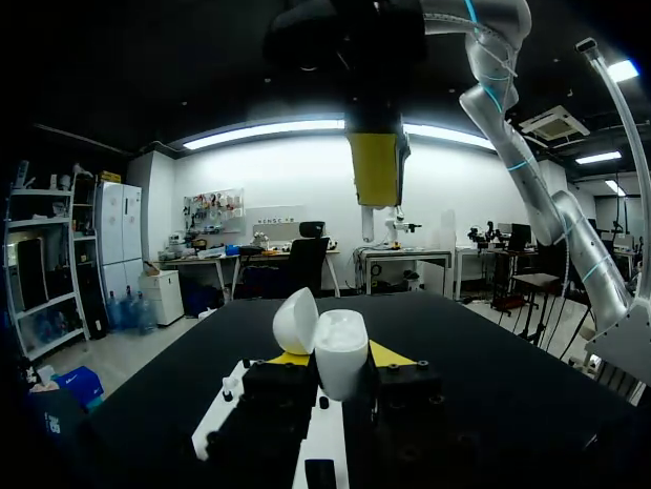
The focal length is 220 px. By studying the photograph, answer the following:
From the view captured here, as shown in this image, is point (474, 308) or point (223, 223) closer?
point (474, 308)

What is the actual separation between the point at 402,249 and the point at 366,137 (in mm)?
2469

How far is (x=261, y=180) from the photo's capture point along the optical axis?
314.1cm

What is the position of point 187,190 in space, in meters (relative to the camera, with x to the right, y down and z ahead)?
(-2.364, -0.940, 3.178)

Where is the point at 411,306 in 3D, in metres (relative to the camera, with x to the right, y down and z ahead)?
(0.229, 0.165, 0.547)

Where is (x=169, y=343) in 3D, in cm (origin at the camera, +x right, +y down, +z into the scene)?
(-159.9, 94.0, 165.5)

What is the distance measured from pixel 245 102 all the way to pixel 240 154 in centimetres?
85.0

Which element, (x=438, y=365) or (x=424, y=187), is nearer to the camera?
(x=438, y=365)

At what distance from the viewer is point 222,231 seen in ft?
10.351

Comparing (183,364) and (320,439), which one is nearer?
(320,439)

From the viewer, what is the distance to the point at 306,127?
8.925 ft

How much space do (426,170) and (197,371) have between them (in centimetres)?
354.7

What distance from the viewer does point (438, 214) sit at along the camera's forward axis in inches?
118.95

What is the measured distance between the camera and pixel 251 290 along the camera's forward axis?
2.584 meters

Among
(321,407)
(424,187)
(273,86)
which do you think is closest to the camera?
(321,407)

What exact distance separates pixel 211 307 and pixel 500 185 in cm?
499.6

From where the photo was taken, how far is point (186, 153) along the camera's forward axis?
3.129m

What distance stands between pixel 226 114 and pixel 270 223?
186.2cm

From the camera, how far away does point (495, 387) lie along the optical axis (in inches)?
7.05

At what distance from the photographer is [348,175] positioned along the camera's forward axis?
3101mm

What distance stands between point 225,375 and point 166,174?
13.170 ft

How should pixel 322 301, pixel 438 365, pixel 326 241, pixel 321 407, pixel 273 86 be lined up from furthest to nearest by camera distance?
pixel 273 86, pixel 326 241, pixel 322 301, pixel 438 365, pixel 321 407

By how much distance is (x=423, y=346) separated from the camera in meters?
0.334
